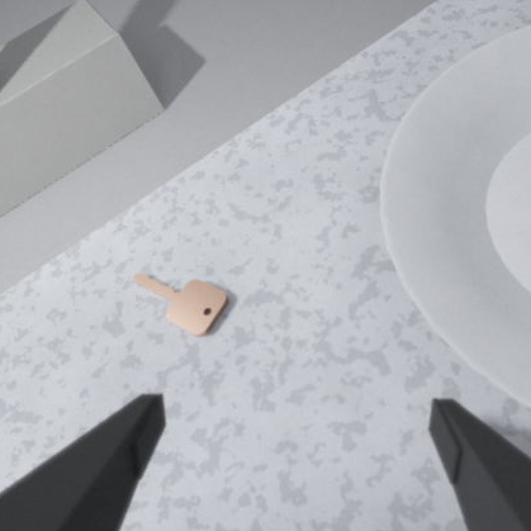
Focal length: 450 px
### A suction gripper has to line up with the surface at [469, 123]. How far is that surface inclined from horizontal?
28°.

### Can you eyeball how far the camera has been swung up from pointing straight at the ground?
36°.

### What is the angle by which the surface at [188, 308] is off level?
0°.

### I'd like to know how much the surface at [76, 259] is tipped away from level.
0°.

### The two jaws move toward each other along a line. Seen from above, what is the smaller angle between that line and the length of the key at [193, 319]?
30°.

